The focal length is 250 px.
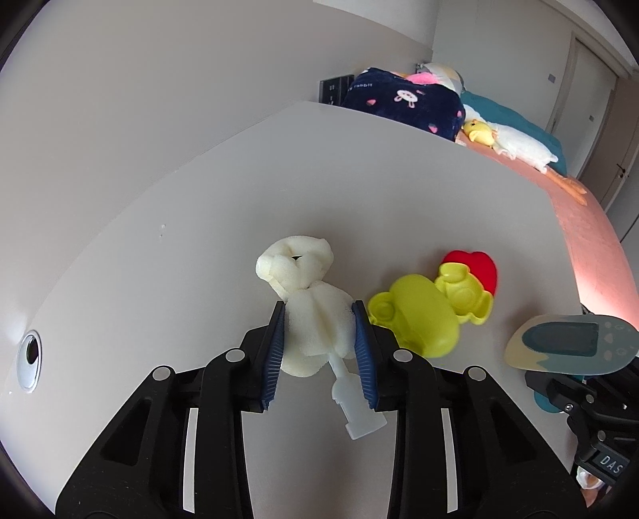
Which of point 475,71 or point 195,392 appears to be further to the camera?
point 475,71

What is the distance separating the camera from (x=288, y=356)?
0.101 m

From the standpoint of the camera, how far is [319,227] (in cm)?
19.4

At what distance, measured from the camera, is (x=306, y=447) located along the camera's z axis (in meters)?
0.097

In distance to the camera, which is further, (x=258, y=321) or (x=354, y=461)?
(x=258, y=321)

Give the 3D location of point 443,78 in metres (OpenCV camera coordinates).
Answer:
(0.846, -1.241, 1.238)

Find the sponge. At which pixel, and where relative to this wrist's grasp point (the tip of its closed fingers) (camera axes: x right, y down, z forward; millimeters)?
(316,319), offset (-2, -7, -28)

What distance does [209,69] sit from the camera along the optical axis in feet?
0.671

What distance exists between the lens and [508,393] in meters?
0.111

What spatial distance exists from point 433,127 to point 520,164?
1155 mm

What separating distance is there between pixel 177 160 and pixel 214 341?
0.723 feet

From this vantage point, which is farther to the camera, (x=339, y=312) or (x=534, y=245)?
(x=534, y=245)

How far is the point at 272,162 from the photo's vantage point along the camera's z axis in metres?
0.255

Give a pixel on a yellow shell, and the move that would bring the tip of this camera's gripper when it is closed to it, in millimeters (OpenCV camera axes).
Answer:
[419, 319], offset (51, -1, -12)

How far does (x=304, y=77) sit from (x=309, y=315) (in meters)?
0.446

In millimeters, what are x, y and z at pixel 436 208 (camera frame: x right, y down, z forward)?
(112, -46, 222)

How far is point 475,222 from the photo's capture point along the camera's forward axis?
0.707 ft

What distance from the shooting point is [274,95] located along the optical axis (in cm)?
33.1

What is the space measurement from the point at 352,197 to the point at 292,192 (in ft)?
0.180
